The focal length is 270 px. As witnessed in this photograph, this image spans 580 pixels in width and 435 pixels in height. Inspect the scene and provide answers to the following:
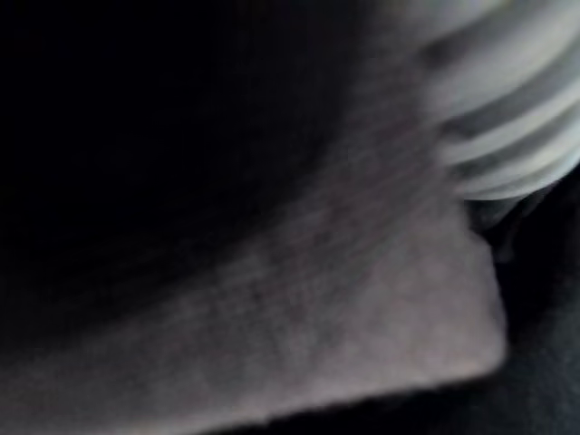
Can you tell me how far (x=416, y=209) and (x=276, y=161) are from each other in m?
0.036

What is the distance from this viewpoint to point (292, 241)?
0.209 feet

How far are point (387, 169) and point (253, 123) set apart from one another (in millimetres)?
31

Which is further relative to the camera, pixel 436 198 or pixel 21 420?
pixel 436 198

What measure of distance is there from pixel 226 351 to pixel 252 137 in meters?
0.046

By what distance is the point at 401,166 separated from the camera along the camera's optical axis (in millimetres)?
63

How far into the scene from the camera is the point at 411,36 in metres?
0.055

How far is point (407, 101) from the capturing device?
59mm

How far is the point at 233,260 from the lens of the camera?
0.194ft

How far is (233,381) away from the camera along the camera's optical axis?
0.190 feet

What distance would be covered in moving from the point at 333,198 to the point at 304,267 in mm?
17

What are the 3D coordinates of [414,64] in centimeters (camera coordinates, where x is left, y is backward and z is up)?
(-2.4, -5.7, 3.4)

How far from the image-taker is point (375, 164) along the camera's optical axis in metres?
0.061

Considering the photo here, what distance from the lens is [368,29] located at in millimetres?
52

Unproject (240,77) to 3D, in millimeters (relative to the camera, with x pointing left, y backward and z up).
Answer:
(11, -55, 30)

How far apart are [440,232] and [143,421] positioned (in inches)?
2.95

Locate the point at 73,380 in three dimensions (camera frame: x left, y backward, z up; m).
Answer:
(0.042, -0.051, -0.029)

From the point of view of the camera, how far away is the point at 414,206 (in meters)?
0.066
